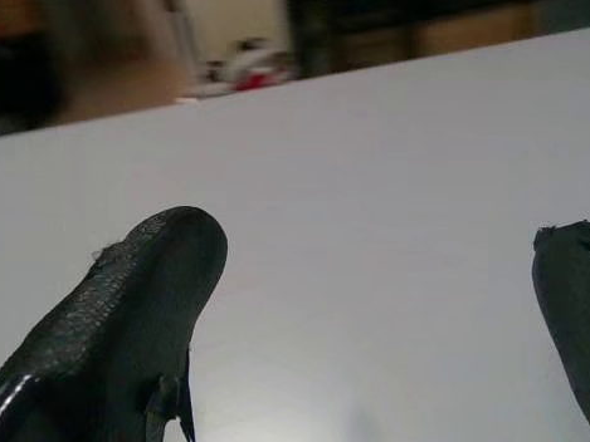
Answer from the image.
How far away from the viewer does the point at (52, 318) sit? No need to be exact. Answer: roughly 7 centimeters
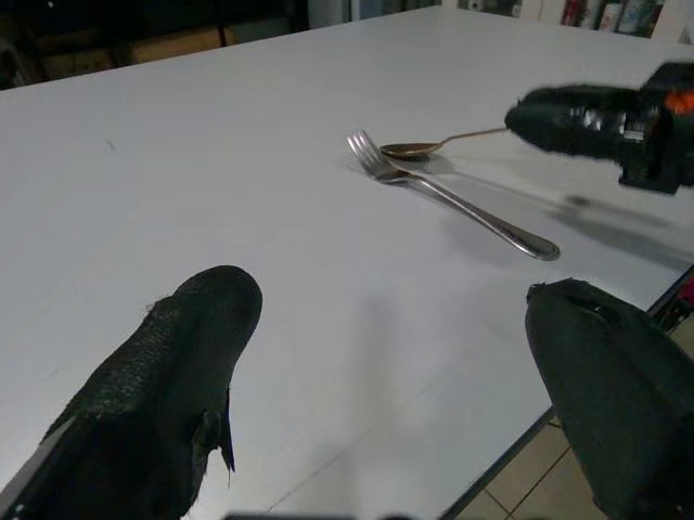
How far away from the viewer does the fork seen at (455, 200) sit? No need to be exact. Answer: roughly 31 centimeters
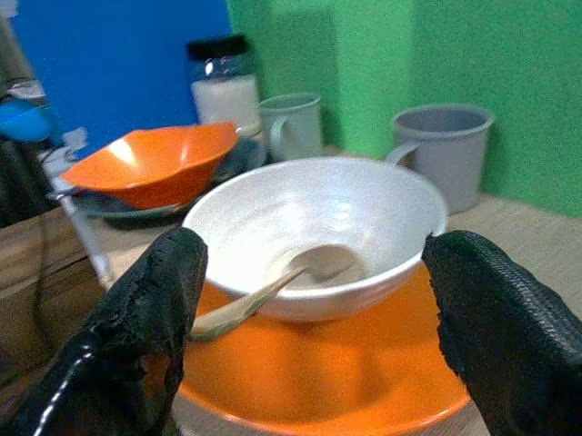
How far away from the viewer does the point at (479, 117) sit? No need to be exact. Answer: roughly 31 centimeters
